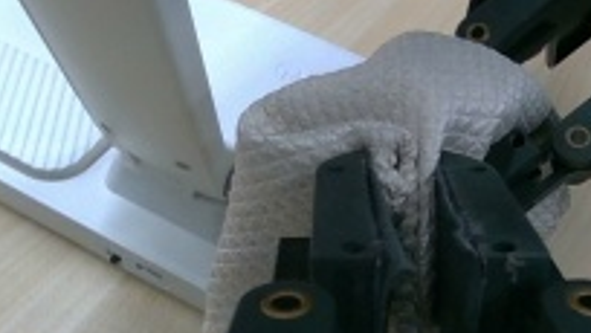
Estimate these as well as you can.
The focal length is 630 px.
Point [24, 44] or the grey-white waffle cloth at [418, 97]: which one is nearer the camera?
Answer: Going with the grey-white waffle cloth at [418, 97].
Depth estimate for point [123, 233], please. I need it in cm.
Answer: 19 cm, roughly.
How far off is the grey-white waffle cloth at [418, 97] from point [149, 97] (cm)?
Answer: Roughly 6 cm.
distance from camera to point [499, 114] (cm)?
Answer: Depth: 10 cm.
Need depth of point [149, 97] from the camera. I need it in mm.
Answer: It's about 136 mm away.
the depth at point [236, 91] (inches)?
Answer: Looks like 9 in.
